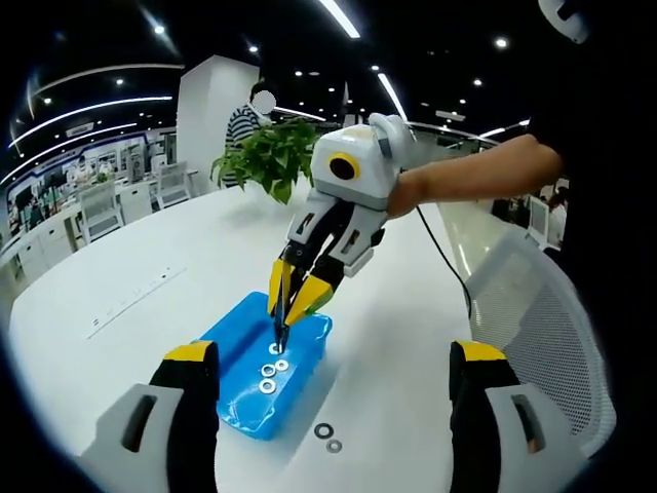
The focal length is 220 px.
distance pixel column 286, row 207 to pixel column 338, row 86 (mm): 4579
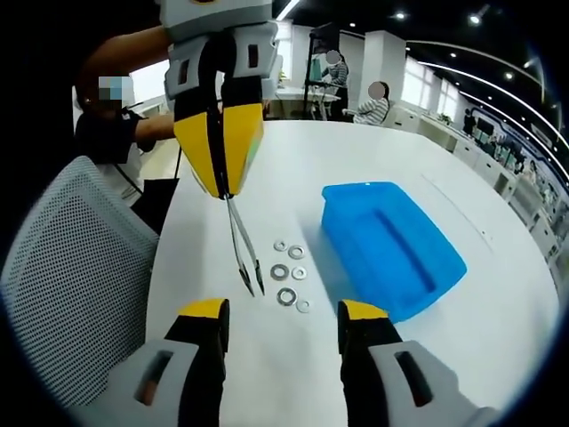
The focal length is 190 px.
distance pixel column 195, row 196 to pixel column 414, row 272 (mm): 339
